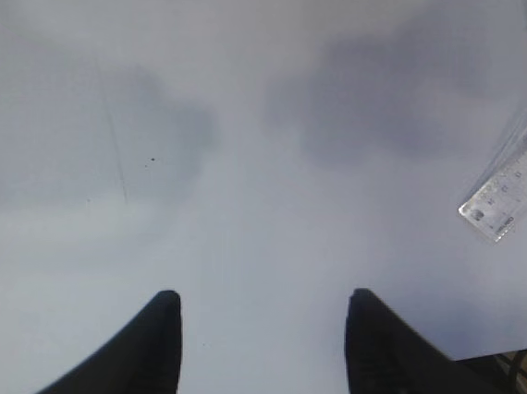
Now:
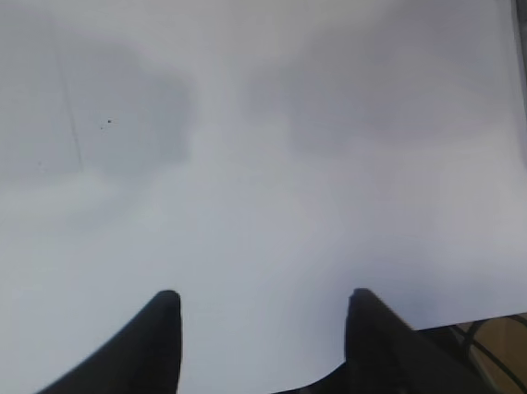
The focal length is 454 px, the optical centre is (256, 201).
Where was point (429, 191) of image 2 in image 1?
[465, 218]
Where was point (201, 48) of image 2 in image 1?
[236, 85]
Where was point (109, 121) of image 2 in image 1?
[152, 159]
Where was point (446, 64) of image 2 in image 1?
[478, 91]
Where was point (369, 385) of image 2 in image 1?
on the gripper
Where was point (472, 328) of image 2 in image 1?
[517, 357]
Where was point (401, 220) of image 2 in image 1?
[438, 247]
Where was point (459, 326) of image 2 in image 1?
[504, 355]
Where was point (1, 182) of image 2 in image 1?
[50, 216]
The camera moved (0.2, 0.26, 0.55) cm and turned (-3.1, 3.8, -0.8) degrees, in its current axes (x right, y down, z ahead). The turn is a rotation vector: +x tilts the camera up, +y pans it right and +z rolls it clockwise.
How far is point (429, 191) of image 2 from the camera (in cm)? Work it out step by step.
Same point in image 1: (465, 218)
Lens distortion: small
With the camera's turn undone = (465, 218) rotated by (3.1, -3.8, 0.8) degrees = (429, 196)
Disparity in y = 196 − 191 = 5 px, too small to triangulate
Depth ≈ 25.2 cm
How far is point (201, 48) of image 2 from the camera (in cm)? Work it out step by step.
Same point in image 1: (236, 85)
Lens distortion: small
With the camera's turn undone = (236, 85) rotated by (3.1, -3.8, 0.8) degrees = (207, 57)
Disparity in y = 57 − 48 = 9 px, too small to triangulate
Depth ≈ 21.4 cm
